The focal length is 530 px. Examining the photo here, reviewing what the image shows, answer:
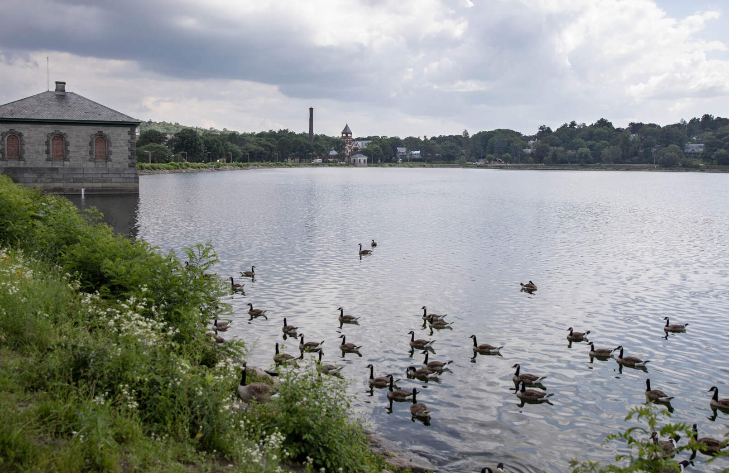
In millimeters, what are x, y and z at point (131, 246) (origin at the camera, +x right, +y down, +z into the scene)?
(-6104, 258, 14008)

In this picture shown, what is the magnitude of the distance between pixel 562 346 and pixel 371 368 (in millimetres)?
5927

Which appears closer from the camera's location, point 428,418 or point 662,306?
point 428,418

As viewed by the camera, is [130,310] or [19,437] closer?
[19,437]

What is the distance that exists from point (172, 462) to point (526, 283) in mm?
17815

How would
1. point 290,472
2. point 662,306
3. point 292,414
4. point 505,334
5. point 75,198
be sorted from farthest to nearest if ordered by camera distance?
point 75,198, point 662,306, point 505,334, point 292,414, point 290,472

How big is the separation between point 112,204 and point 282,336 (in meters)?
37.1

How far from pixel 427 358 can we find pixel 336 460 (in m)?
6.31

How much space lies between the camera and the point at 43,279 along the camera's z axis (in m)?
11.8

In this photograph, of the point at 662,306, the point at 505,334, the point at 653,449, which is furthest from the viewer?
the point at 662,306

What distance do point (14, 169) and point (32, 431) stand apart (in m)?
57.7

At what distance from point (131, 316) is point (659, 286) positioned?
20.4 meters

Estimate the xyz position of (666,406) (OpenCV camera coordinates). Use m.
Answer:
(6.41, 3.61, 11.33)

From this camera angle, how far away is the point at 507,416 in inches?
428

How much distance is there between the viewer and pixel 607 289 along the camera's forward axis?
2119 cm

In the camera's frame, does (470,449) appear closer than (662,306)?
Yes

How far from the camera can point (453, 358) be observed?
14.0 meters

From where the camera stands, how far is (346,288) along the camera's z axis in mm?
20680

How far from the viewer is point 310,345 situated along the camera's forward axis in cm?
1372

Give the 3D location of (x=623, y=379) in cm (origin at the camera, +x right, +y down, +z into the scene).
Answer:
(623, 342, 1282)

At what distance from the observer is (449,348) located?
48.1 ft

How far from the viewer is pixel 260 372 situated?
12.0 metres

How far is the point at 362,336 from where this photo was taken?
50.4 feet
